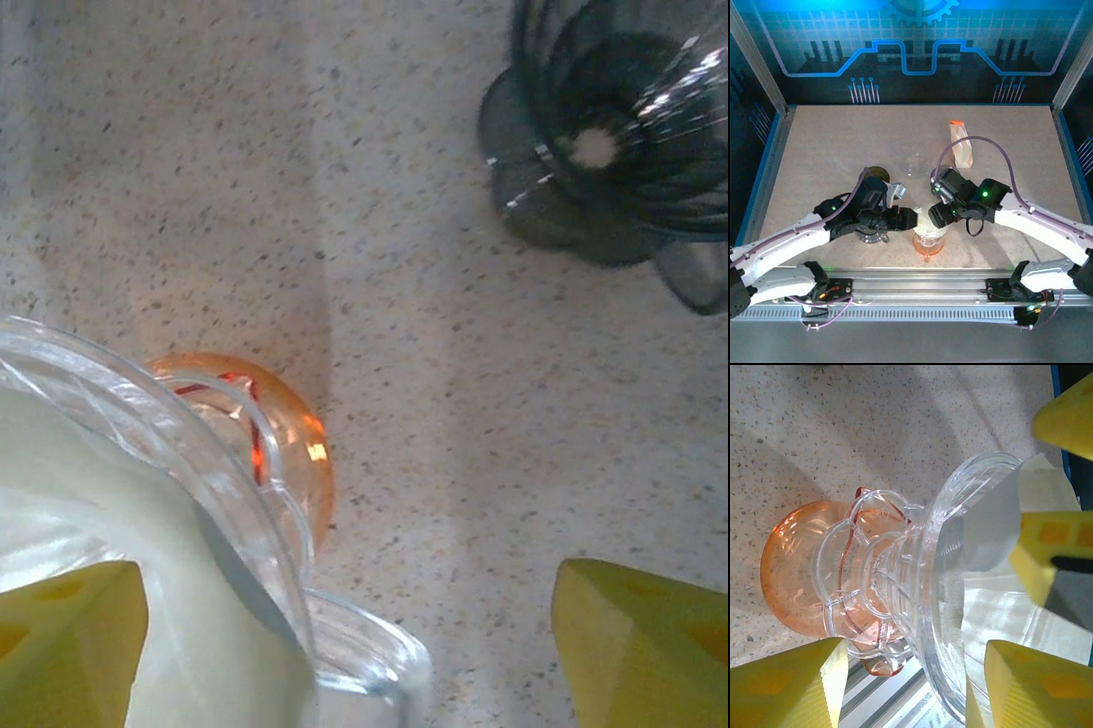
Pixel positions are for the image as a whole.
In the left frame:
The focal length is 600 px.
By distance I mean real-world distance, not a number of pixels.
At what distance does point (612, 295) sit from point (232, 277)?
0.154 meters

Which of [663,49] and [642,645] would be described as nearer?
[642,645]

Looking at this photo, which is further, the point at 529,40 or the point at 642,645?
the point at 529,40

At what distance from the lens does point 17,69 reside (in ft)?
0.795

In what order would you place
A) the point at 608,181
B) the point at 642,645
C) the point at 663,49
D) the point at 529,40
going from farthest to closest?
the point at 608,181
the point at 663,49
the point at 529,40
the point at 642,645

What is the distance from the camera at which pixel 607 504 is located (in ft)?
0.798

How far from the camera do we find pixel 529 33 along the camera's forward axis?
0.536 feet

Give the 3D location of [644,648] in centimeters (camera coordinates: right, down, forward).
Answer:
(3.2, 3.2, 6.8)

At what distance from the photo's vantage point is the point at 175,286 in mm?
243

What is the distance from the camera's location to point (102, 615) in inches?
3.04

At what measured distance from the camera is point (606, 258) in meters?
0.232

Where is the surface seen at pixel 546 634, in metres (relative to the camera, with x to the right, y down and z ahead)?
(0.075, 0.111, 0.243)

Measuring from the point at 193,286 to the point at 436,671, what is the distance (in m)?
0.188

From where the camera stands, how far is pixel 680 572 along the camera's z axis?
0.243m

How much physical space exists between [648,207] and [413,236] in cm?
9.5

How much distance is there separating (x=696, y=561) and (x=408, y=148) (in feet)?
0.671

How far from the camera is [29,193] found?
0.242 metres

